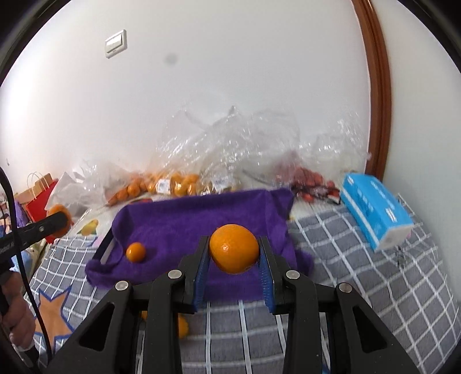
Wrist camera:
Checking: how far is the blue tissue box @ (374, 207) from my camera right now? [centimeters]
21.6 cm
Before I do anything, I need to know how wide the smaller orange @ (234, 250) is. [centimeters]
2.9 cm
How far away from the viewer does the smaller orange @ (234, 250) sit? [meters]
0.098 m
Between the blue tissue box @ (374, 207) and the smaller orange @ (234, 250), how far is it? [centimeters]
25.2 cm
